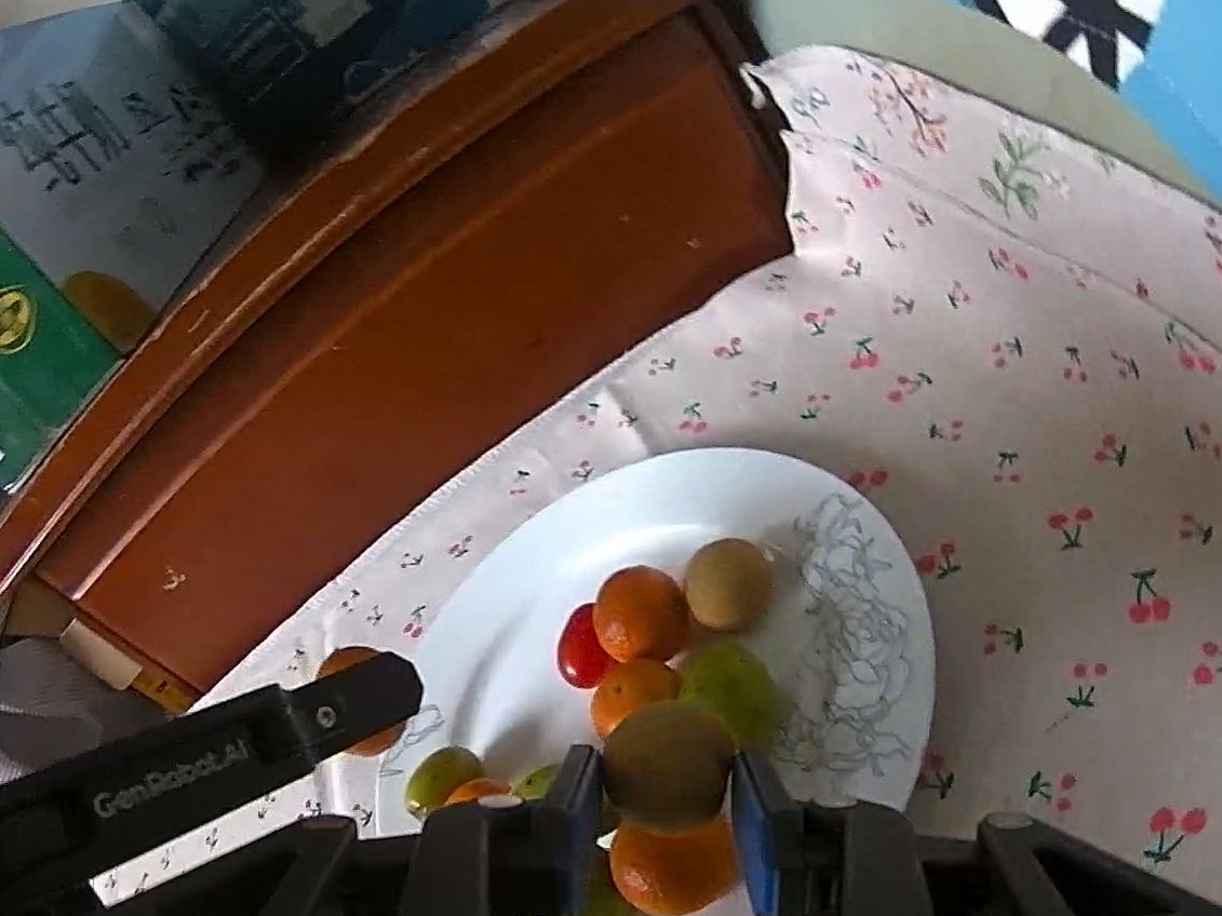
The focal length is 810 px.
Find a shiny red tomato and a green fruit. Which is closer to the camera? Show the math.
Shiny red tomato: at (579, 646), depth ~ 26.4 cm
Green fruit: at (730, 689), depth ~ 21.7 cm
Depths: 21.7 < 26.4
Answer: green fruit
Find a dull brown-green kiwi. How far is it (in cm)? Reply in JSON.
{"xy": [669, 765], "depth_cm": 13.4}
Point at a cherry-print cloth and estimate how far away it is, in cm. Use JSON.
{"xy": [1160, 500], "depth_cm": 20.7}
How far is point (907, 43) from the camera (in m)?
0.208
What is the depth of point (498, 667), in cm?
30.0
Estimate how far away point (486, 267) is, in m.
0.329
